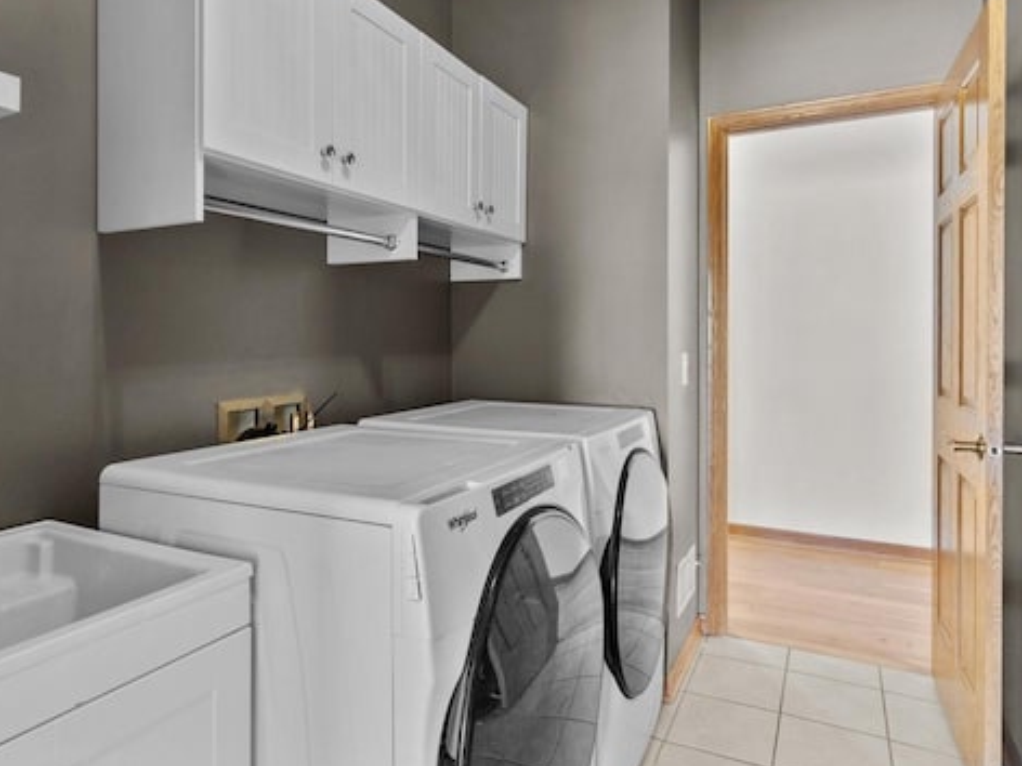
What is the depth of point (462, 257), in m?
2.60
